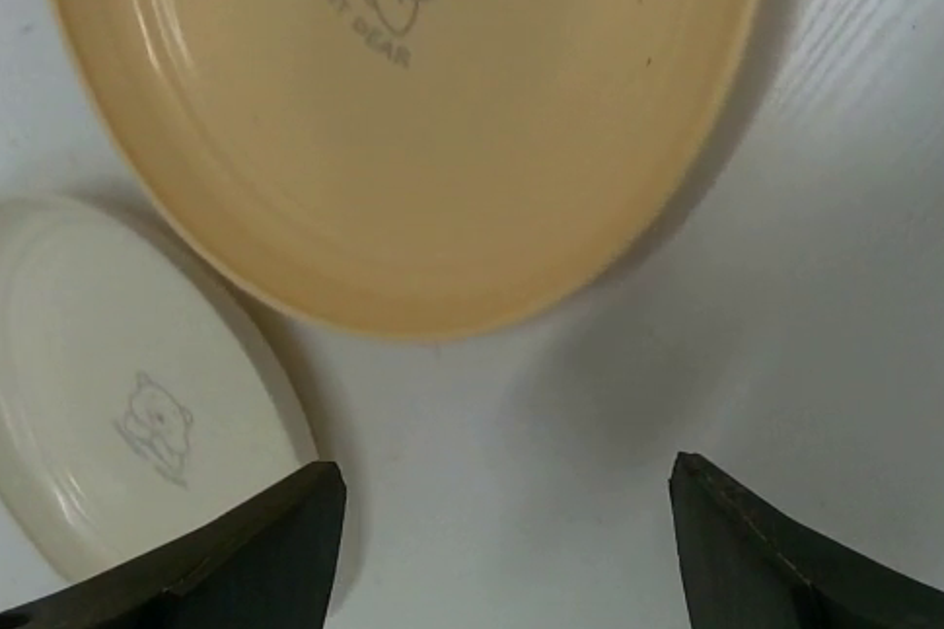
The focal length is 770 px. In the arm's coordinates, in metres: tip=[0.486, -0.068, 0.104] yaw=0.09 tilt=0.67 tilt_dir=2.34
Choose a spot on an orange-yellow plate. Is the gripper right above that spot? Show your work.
Orange-yellow plate: pixel (409, 113)
Going straight down, the gripper lands at: (633, 358)
Offset right in the image ~ -0.063 m
Offset up in the image ~ 0.063 m
Image right, in the arm's axes = (cos(yaw), sin(yaw)) = (cos(0.09), sin(0.09)) = (0.996, 0.090)
Image up, in the arm's axes = (-sin(yaw), cos(yaw)) = (-0.090, 0.996)
Move = offset right * image right + offset up * image up = -0.063 * (0.996, 0.090) + 0.063 * (-0.090, 0.996) = (-0.068, 0.057) m
Goal = tip + move = (0.486, -0.068) + (-0.068, 0.057) = (0.418, -0.011) m
Length of the move = sqrt((-0.068)**2 + 0.057**2) = 0.089 m
Lined up (within 0.02 m)? 0.089 >= 0.02, so no
